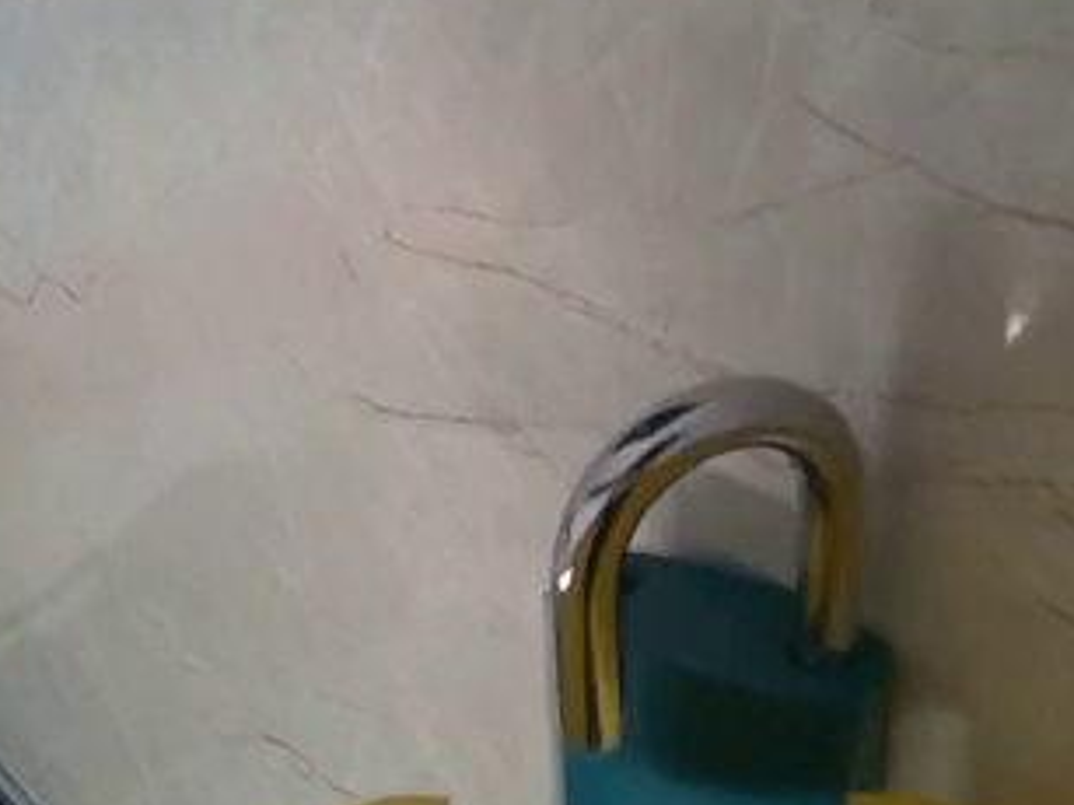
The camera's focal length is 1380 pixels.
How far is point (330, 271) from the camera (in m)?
0.132
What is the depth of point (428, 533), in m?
0.136
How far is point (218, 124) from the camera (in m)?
0.138
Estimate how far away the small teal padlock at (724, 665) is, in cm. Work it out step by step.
Actual span ≈ 2.3 cm
Edges: (557, 680), (891, 651)
Apparent span = √((891 − 557)² + (680 − 651)²) = 335 px
Depth = focal length × actual span / apparent span = 1380 × 2.3 / 335 = 9.5 cm
